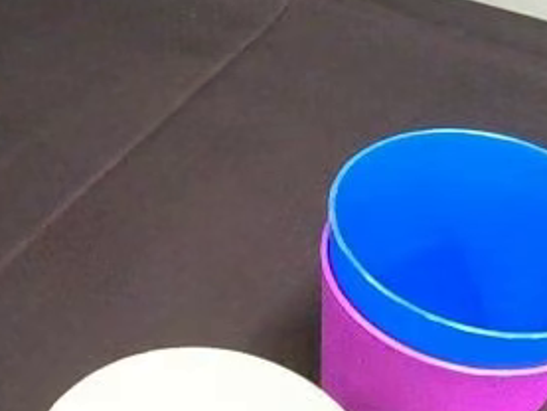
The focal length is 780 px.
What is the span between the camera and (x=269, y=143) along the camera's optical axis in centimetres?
34.4

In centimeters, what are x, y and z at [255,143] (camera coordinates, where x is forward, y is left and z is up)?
(34.4, 0.9, 2.6)

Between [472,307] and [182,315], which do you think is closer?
[472,307]

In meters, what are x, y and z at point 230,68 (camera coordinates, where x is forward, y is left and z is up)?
(0.387, 0.022, 0.066)

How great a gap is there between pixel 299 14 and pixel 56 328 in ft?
0.774

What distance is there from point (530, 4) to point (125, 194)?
0.505 meters

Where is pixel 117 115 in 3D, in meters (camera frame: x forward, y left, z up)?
(0.353, 0.071, 0.041)

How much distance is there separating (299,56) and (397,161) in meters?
0.210

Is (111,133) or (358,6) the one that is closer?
(111,133)

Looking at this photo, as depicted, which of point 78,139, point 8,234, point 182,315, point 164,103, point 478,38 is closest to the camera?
point 182,315

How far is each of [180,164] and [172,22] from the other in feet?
0.390

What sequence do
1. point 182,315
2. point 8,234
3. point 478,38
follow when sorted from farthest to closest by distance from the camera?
1. point 478,38
2. point 8,234
3. point 182,315

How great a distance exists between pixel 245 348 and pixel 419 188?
88 millimetres

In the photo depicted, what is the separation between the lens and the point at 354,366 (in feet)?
0.581

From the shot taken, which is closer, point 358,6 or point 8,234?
point 8,234

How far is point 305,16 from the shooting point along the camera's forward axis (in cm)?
42.5

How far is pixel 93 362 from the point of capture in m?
0.250

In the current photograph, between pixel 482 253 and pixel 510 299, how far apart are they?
1.4 cm

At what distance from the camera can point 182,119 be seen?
1.159 feet

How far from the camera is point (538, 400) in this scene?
0.576 feet

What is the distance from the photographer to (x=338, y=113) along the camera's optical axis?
1.191 ft

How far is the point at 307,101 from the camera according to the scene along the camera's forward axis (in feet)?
1.209

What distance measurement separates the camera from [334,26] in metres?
0.419
